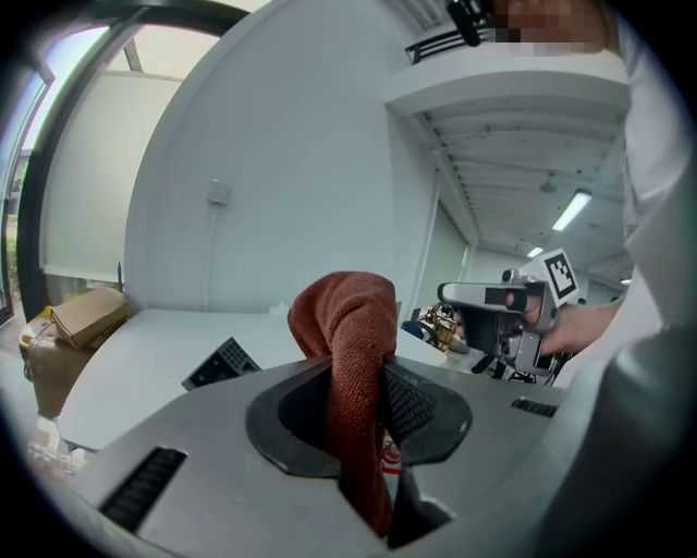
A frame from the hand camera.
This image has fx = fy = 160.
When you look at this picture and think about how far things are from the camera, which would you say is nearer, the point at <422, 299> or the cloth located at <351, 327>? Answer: The cloth located at <351, 327>
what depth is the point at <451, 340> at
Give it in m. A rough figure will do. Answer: 2.36m
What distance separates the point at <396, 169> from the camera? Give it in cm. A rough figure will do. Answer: 124cm
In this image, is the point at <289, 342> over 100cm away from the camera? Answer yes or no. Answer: No
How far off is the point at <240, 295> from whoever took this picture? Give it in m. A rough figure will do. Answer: 0.70m
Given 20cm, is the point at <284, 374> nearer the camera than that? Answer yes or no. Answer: Yes
